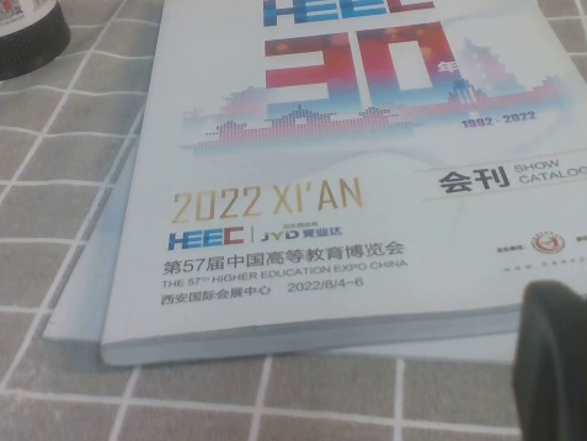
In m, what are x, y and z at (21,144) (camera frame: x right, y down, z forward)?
(-0.142, -0.040, 0.390)

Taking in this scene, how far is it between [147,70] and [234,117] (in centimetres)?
9.8

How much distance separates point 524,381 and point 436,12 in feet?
1.122

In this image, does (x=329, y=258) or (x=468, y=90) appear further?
(x=468, y=90)

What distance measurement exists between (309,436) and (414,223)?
94 mm

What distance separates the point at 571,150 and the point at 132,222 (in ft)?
0.620

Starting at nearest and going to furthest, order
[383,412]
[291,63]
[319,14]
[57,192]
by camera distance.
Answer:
[383,412]
[57,192]
[291,63]
[319,14]

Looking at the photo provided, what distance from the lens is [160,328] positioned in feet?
0.886

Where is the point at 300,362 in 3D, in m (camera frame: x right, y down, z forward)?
(0.003, 0.052, 0.274)

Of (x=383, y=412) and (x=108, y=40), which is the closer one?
(x=383, y=412)

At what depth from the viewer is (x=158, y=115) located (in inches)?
14.59

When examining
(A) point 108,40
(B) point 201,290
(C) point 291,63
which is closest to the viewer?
(B) point 201,290

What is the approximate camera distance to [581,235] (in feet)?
0.928

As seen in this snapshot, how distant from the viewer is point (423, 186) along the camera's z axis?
31.2cm

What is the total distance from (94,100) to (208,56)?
0.070m

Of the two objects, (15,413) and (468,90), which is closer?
(15,413)

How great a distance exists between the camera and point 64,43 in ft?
1.516

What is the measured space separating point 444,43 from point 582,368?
331 millimetres

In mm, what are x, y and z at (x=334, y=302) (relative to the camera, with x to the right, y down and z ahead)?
(15, 30, 271)

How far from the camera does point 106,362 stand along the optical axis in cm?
27.5

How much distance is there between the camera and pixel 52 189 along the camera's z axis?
14.23 inches

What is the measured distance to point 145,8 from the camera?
1.613 ft

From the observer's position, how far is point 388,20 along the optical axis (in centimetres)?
42.0
